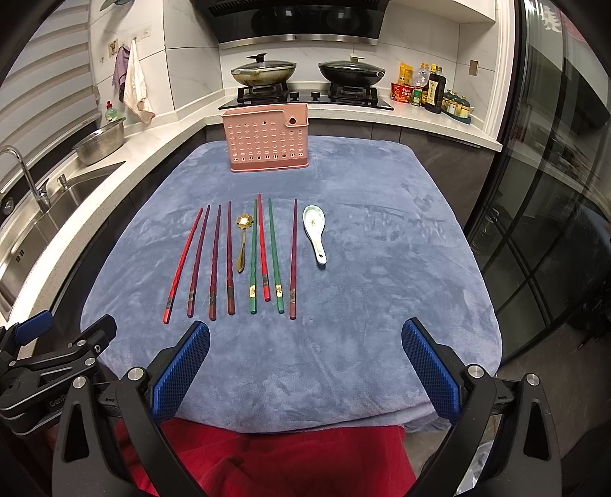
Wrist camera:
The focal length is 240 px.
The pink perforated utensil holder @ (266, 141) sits 46.8 cm from the camera.
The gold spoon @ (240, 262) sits 33.9 cm from the camera.
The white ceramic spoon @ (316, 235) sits 36.3 cm from the camera.
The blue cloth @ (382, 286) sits 30.8 cm from the camera.
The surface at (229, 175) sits 51.4 cm from the camera.
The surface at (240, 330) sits 27.0 cm from the camera.
